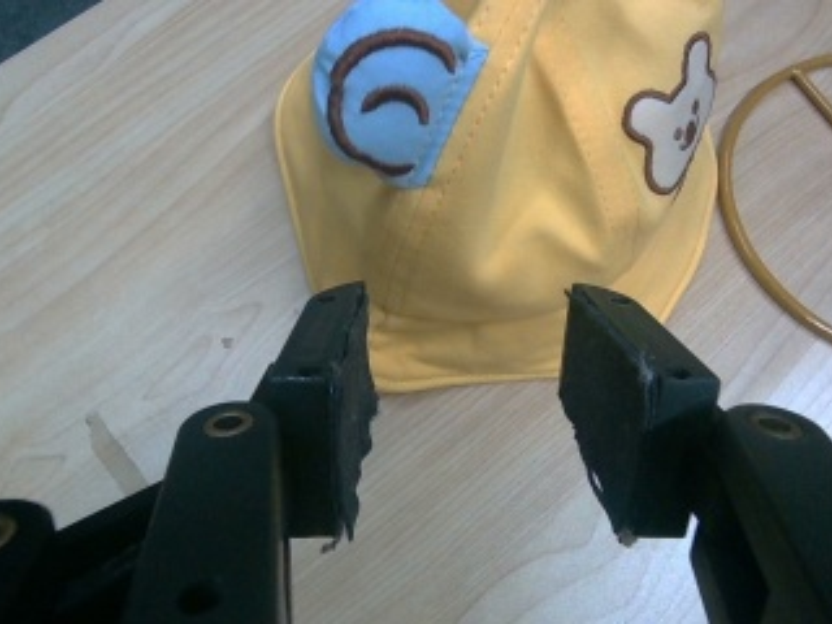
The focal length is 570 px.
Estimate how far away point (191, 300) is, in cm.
25.0
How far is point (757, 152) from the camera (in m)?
0.264
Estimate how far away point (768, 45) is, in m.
0.282
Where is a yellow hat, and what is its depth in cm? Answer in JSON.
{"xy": [497, 152], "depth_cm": 15.4}
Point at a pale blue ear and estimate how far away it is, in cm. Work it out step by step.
Location: (399, 63)
Opposite edges: (321, 49), (458, 112)
Span in pixels = √((458 − 321)² + (112 − 49)²) = 151 px
Real span ≈ 3.6 cm
Depth = focal length × real span ÷ span in pixels = 570 × 3.6 ÷ 151 = 13.6 cm
